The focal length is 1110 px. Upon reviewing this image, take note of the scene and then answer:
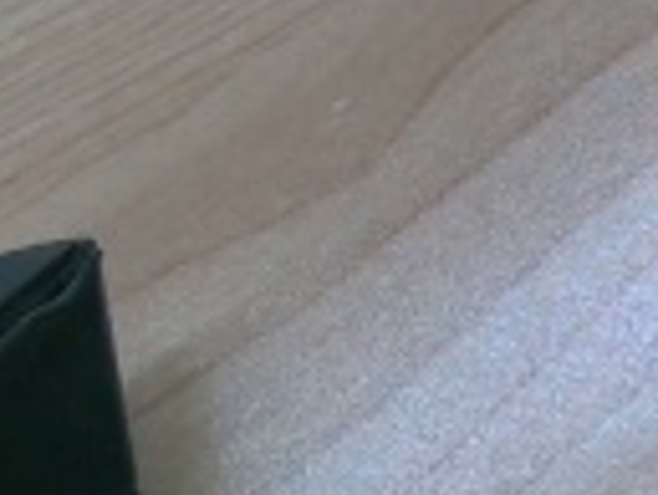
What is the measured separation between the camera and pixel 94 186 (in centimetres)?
11.5

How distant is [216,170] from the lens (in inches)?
4.45

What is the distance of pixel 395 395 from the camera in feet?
0.33

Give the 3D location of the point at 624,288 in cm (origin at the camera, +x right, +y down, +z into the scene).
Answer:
(2.7, 0.4, 9.9)

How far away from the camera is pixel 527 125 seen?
109mm

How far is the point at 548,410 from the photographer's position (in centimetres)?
9.6

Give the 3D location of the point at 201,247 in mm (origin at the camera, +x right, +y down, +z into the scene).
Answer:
(-11, 0, 110)

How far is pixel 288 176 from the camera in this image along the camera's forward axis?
11.1 cm

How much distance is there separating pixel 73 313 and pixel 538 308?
40 mm

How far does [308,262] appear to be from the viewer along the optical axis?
10.7 cm

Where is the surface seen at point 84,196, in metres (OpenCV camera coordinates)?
(-0.022, -0.005, 0.115)

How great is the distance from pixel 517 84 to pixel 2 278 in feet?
0.17

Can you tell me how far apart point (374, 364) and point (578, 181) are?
0.087 ft

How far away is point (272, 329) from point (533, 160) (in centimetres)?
2.9

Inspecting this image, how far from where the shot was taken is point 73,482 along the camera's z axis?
0.08 meters

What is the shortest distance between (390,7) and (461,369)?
0.04m

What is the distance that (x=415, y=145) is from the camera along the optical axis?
11.0 centimetres
